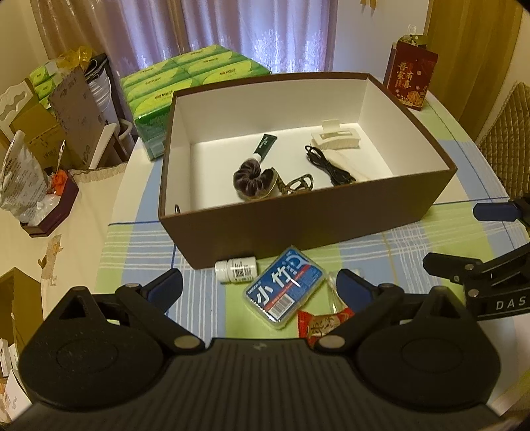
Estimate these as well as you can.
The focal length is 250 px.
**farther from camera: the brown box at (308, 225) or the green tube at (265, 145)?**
green tube

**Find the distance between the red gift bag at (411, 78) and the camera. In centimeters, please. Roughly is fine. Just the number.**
43

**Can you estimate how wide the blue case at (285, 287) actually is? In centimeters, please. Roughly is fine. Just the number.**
6

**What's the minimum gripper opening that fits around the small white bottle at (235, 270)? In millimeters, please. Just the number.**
29

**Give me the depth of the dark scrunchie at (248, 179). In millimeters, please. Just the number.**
334

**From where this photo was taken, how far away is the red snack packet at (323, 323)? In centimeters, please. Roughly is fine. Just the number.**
22

